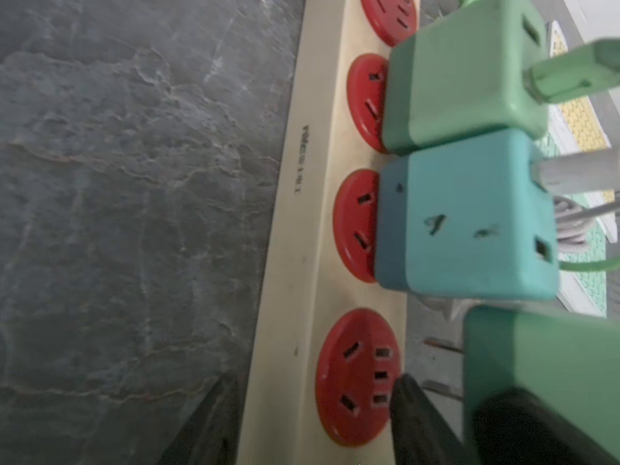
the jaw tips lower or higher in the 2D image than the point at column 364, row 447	Higher.
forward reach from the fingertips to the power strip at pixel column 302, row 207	40 millimeters.
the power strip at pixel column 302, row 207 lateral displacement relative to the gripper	Left: 5 millimeters.
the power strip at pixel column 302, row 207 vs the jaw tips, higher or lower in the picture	Higher.
